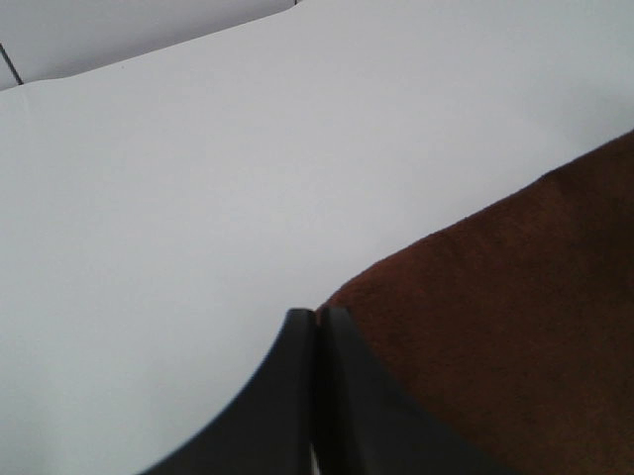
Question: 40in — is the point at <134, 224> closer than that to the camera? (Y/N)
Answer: Y.

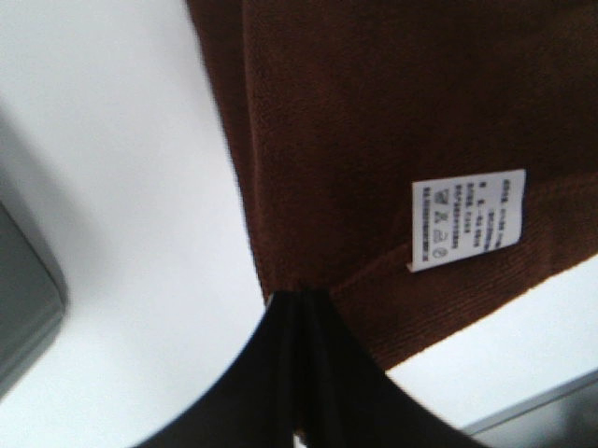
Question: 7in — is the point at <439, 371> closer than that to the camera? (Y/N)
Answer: N.

